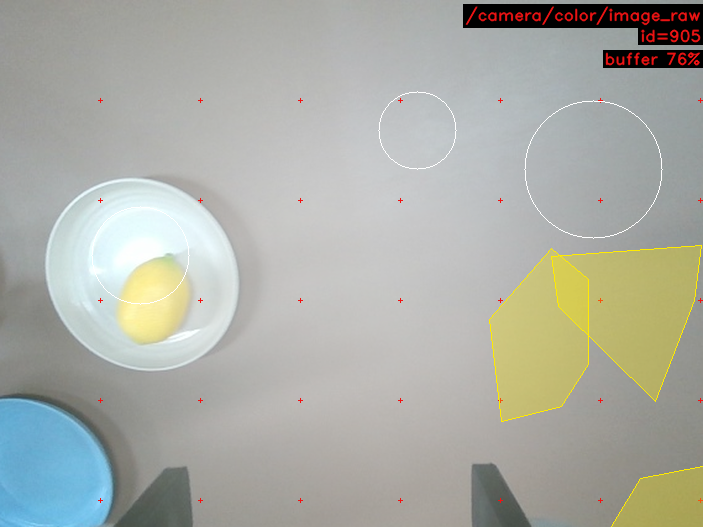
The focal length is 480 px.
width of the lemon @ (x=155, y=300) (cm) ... 8
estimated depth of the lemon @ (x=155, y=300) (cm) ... 44
